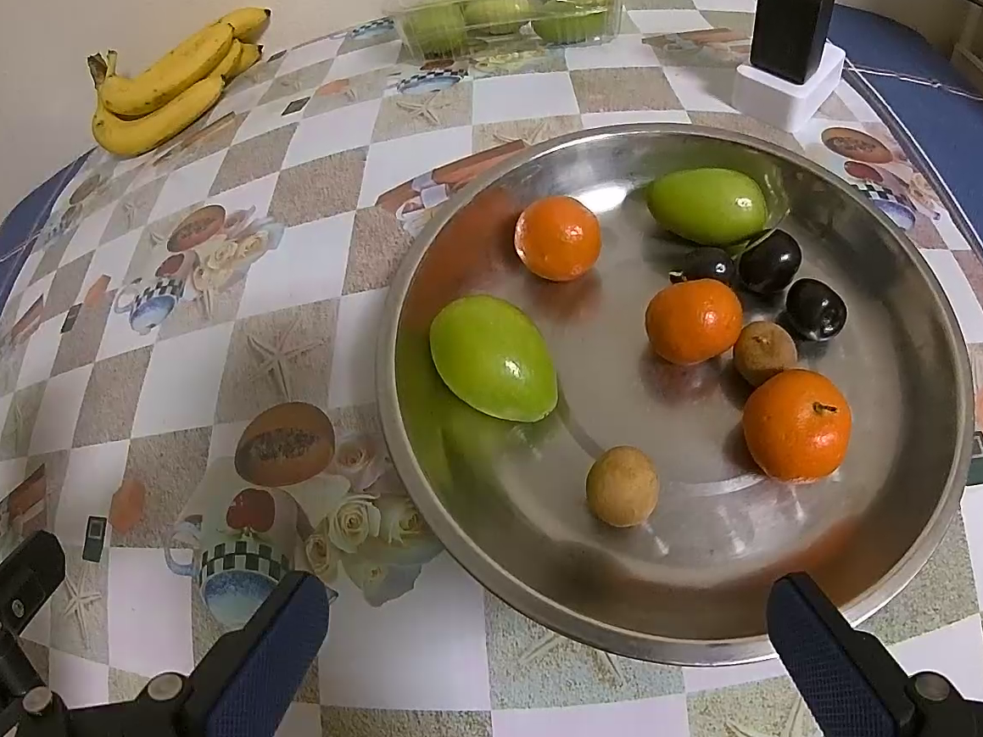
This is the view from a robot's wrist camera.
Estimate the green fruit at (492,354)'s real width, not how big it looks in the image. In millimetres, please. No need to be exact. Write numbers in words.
thirty-nine millimetres
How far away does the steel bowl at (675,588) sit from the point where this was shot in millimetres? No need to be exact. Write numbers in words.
one hundred sixty-nine millimetres
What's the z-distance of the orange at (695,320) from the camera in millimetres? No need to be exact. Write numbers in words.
one hundred seventy-six millimetres
